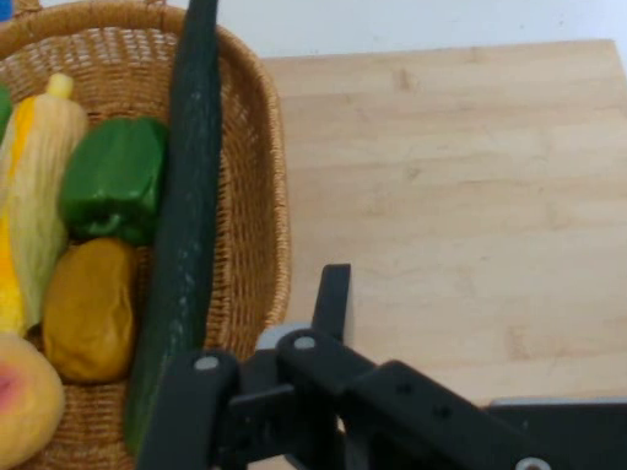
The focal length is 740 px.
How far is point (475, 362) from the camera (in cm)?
48.7
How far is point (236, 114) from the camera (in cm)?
58.3
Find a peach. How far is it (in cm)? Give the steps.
Pixel: (23, 395)
Endpoints: (32, 345), (32, 457)
Apparent size = 457 - 345 = 112 px
Actual size ≈ 6.2 cm
Depth = focal length * actual size / apparent size = 740 * 6.2 / 112 = 41.0 cm
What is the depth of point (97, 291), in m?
0.454
